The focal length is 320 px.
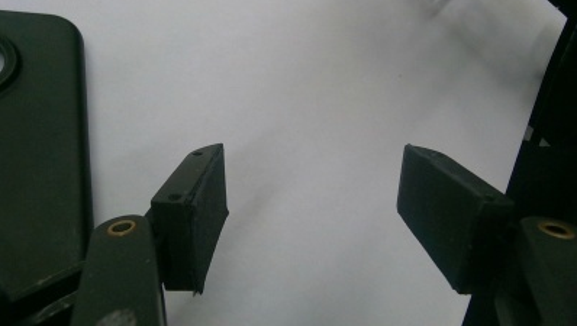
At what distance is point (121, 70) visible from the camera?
161 millimetres

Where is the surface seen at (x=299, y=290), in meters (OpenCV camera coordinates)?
(0.005, 0.060, 0.147)

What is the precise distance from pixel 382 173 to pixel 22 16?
8.03 inches

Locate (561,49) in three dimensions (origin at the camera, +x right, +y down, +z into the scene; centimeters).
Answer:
(33.1, -13.7, 38.7)

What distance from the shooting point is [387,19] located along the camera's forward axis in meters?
0.276

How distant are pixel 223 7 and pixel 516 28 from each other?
0.351 m

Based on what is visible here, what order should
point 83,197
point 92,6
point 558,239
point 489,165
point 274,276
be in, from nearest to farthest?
point 558,239, point 83,197, point 274,276, point 92,6, point 489,165

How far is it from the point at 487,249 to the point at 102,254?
0.083 meters

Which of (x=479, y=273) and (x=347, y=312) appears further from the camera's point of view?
(x=347, y=312)

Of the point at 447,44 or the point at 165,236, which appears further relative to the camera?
the point at 447,44

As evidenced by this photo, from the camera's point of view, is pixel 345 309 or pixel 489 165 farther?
pixel 489 165

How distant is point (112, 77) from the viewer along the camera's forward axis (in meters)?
0.158

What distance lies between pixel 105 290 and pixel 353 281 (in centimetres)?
13.1

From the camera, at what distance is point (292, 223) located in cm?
16.0

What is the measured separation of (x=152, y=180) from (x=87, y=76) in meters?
0.064

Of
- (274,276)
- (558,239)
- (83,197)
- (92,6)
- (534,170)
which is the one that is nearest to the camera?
(558,239)

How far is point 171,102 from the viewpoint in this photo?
0.540ft

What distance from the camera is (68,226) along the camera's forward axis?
11.4 cm

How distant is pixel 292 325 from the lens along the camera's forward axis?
13.9 centimetres

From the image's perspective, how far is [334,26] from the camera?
24.3 centimetres

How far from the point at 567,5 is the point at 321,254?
53.7 cm

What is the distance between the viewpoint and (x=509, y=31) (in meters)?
0.358

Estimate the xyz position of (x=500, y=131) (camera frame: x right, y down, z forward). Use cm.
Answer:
(17.9, -2.7, 26.8)
